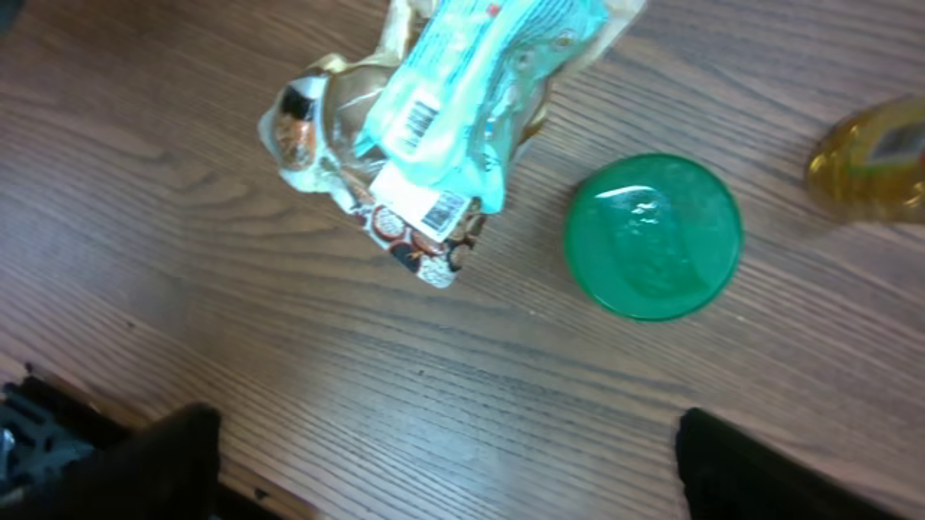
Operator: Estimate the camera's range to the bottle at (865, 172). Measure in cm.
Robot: 19.5 centimeters.
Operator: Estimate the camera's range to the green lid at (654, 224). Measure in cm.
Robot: 17.6 centimeters.
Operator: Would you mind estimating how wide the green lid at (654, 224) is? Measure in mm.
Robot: 63 millimeters.
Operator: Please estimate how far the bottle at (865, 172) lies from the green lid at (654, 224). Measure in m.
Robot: 0.102 meters.
